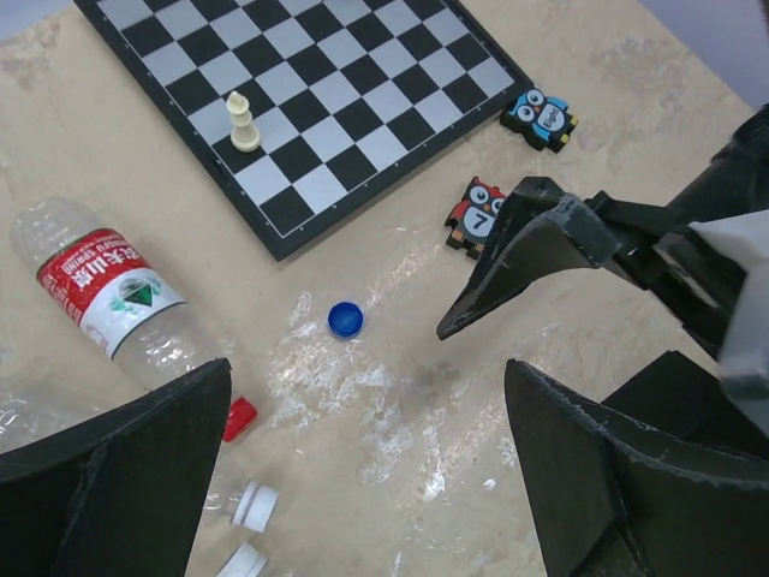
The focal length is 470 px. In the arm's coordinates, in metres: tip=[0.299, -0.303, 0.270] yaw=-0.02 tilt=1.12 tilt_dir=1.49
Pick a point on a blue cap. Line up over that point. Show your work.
Blue cap: pixel (345, 315)
Going straight down, the gripper lands at: (343, 403)
Gap right in the picture: about 0.000 m
Gap up in the picture: about 0.073 m
Picture right, in the arm's axes = (cos(yaw), sin(yaw)) = (cos(-0.02), sin(-0.02)) = (1.000, -0.020)
Picture up, in the arm's axes = (-sin(yaw), cos(yaw)) = (0.020, 1.000)
Move = gap right * picture right + gap up * picture up = 0.000 * (1.000, -0.020) + 0.073 * (0.020, 1.000) = (0.001, 0.073) m
Goal = tip + move = (0.299, -0.303) + (0.001, 0.073) = (0.300, -0.230) m
Distance to move = sqrt(0.001^2 + 0.073^2) = 0.073 m
Lined up before moving (within 0.02 m)? 0.073 >= 0.02, so no
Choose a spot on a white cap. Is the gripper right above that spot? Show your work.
White cap: pixel (257, 501)
Going straight down, the gripper lands at: (343, 403)
Gap right in the picture: about -0.060 m
Gap up in the picture: about -0.070 m
Picture right, in the arm's axes = (cos(yaw), sin(yaw)) = (cos(-0.02), sin(-0.02)) = (1.000, -0.020)
Picture up, in the arm's axes = (-sin(yaw), cos(yaw)) = (0.020, 1.000)
Move = gap right * picture right + gap up * picture up = -0.060 * (1.000, -0.020) + (-0.070) * (0.020, 1.000) = (-0.061, -0.069) m
Goal = tip + move = (0.299, -0.303) + (-0.061, -0.069) = (0.238, -0.372) m
Distance to move = sqrt((-0.061)^2 + (-0.069)^2) = 0.092 m
Lined up (within 0.02 m)? 0.092 >= 0.02, so no
